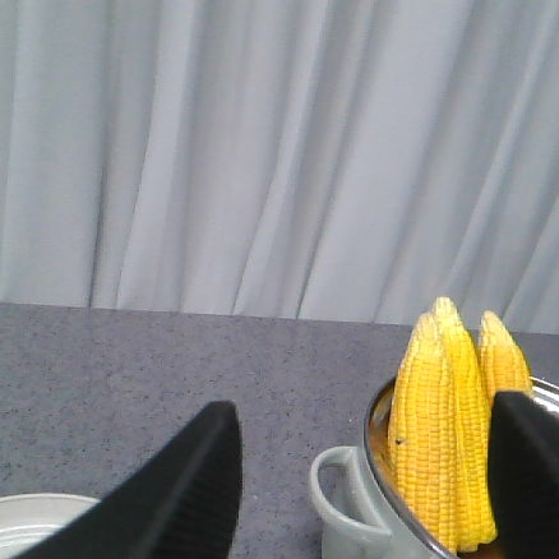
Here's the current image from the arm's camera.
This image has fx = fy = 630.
1. The corn sits toward which compass direction, west or east, if this photo was taken with the camera level and looking south?
west
2. Does the white plate @ (10, 523) lie within pixel columns 0 to width / 2?
yes
3. If the gripper's lateral error is its position minus the corn's, with rightward positive in the camera view, is that error negative or positive?
negative
